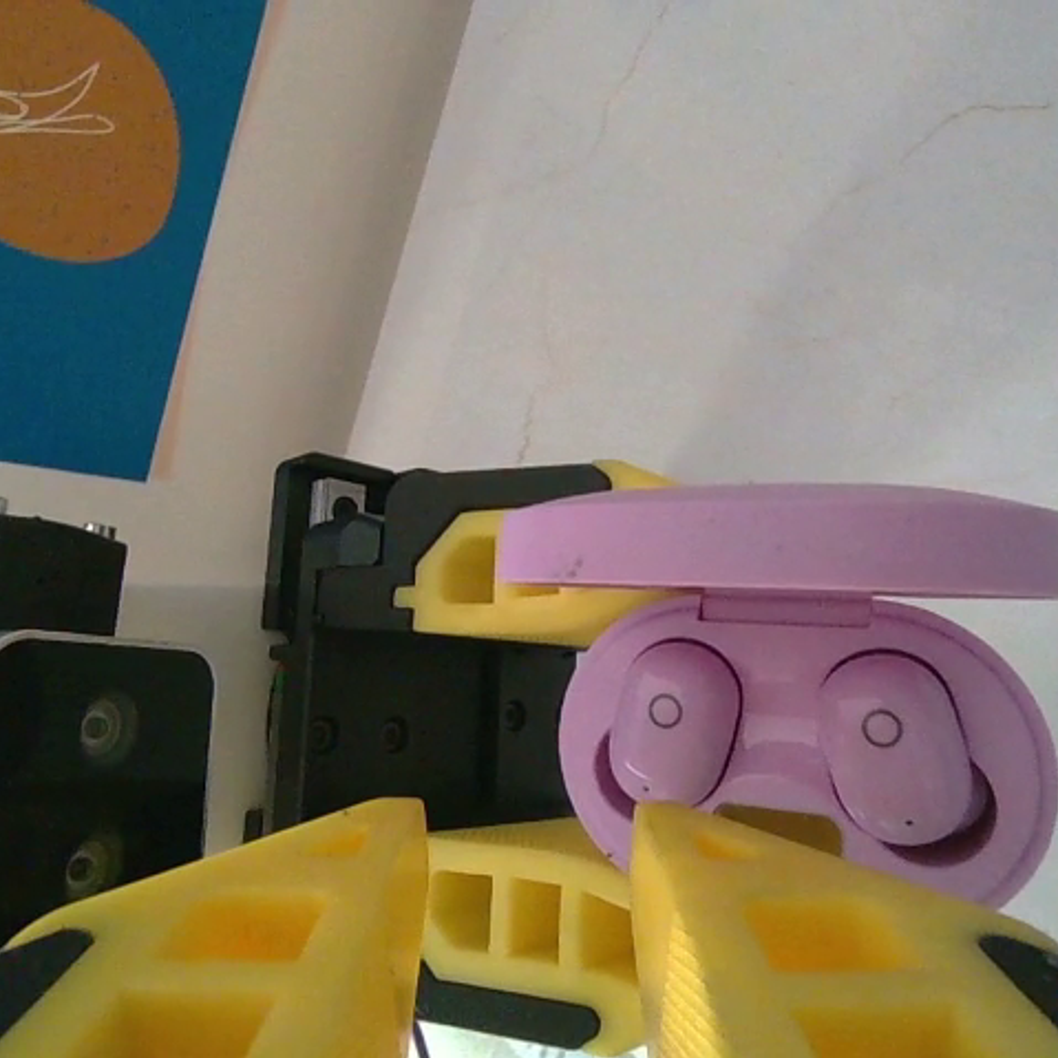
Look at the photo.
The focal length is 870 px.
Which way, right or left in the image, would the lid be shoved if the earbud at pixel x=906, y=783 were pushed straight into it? left
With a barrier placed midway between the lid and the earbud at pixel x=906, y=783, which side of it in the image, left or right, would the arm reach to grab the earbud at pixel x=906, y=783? right
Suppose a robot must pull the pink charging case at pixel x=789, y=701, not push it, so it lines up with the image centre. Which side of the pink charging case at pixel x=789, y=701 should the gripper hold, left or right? left
